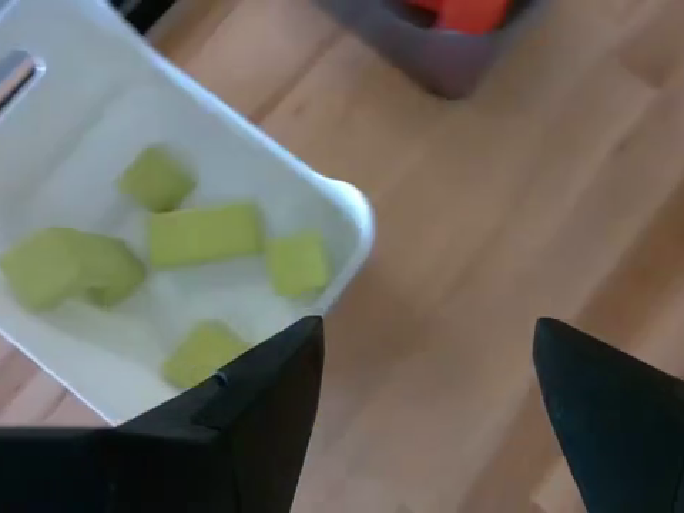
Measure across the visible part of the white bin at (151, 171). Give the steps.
Real size ≈ 16.7 cm
Edges: (14, 343), (212, 96)
Size in the image = √((212 - 14)² + (343 - 96)²) = 317 px
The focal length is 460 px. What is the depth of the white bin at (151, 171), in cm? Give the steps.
Distance = focal length × real size / size in the image = 460 × 16.7 / 317 = 24.2 cm
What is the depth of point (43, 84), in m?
0.256
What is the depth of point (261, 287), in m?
0.264
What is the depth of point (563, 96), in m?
0.287
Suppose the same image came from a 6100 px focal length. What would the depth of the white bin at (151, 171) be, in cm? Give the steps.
Distance = focal length × real size / size in the image = 6100 × 16.7 / 317 = 321.4 cm
